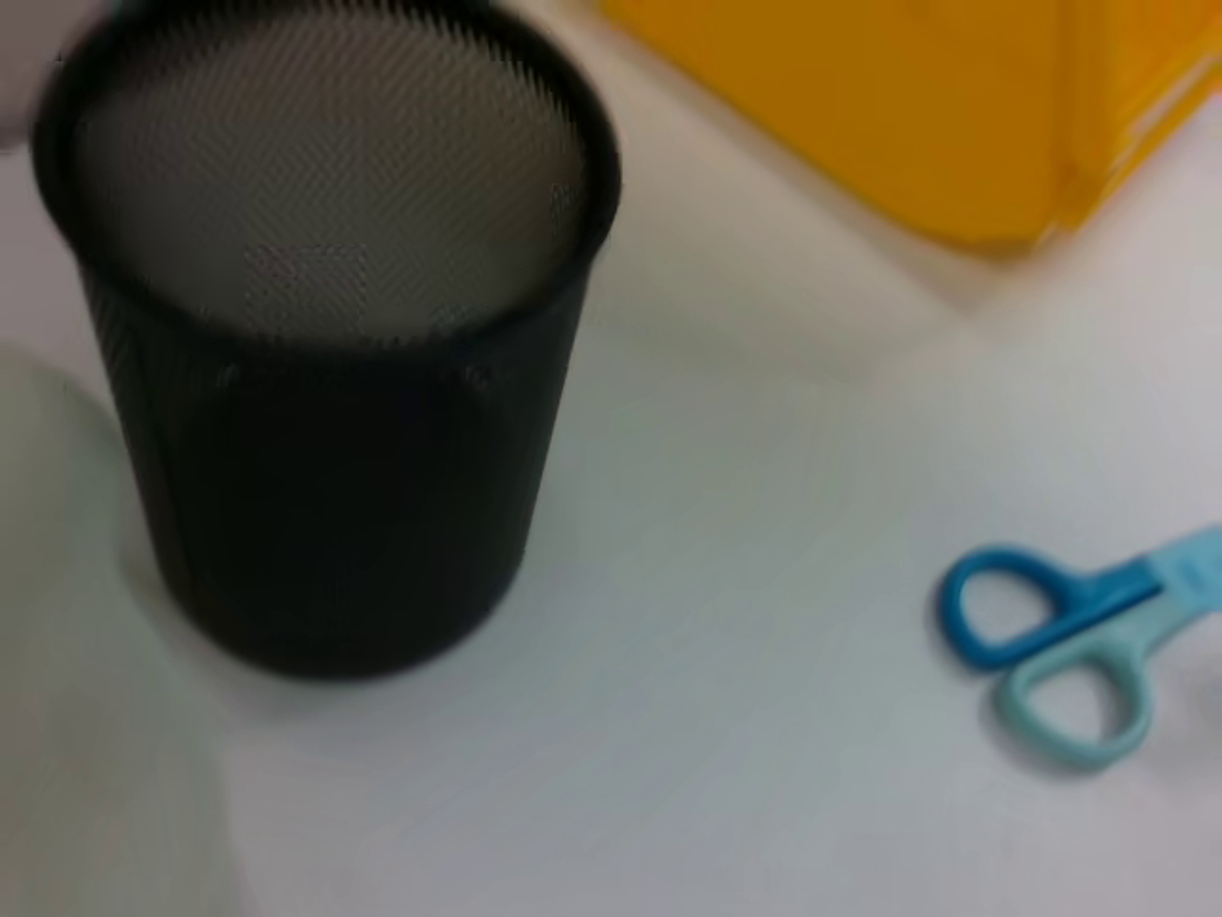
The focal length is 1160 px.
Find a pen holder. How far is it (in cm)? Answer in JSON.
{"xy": [327, 365], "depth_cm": 15.2}
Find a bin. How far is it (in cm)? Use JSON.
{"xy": [898, 98], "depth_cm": 30.3}
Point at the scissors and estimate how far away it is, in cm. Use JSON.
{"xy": [1070, 640], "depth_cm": 26.5}
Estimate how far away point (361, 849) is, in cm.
21.8
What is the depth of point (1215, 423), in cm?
31.6
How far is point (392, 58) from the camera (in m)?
0.201
